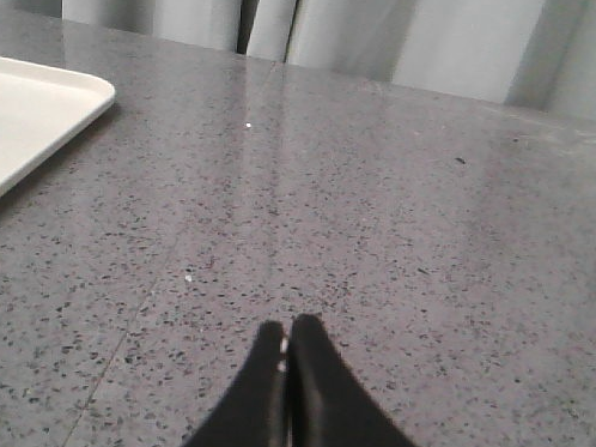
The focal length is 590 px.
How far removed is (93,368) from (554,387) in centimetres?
17.7

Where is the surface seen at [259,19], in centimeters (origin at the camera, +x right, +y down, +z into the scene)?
(-4.0, -20.8, 59.5)

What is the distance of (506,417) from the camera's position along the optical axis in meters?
0.223

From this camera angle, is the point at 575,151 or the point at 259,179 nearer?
the point at 259,179

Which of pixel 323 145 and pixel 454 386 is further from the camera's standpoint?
pixel 323 145

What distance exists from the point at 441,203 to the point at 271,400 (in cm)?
31.1

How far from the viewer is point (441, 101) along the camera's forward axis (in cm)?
58.4

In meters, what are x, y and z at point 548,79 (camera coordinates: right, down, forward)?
(0.263, -0.151, 0.625)

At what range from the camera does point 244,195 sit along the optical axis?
338 millimetres

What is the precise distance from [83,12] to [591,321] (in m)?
0.557

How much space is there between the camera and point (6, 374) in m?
0.198

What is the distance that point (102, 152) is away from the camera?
0.353 meters

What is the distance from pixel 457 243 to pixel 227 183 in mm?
136

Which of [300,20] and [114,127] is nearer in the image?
[114,127]

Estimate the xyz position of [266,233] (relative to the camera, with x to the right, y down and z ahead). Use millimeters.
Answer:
(-17, 5, 306)

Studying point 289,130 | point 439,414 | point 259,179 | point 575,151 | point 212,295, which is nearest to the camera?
point 439,414

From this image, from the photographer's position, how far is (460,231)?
347 mm

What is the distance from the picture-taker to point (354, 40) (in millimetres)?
612

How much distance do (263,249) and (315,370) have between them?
0.659 feet

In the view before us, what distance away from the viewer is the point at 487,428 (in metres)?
0.216

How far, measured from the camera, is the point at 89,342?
0.217 m

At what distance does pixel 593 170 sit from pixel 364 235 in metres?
0.259

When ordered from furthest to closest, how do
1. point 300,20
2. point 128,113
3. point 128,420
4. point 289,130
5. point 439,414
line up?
point 300,20 → point 289,130 → point 128,113 → point 439,414 → point 128,420
